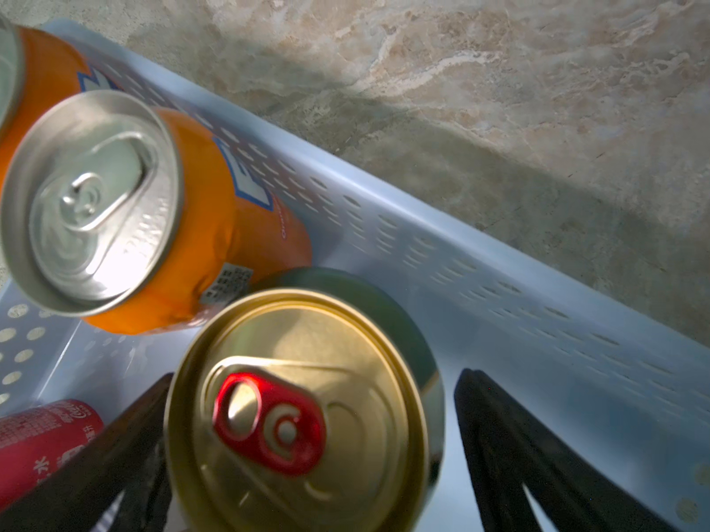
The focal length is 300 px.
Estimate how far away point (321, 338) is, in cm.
7.6
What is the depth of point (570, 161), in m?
0.168
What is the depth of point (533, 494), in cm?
6.1
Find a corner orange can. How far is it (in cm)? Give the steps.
Position in the image: (143, 228)
Opposite edges: (119, 333), (193, 119)
Size in pixels = sqrt((193 - 119)^2 + (333 - 119)^2) = 226 px
Real size: about 6.2 cm
Distance from the camera = focal length * real size / size in pixels = 300 * 6.2 / 226 = 8.2 cm
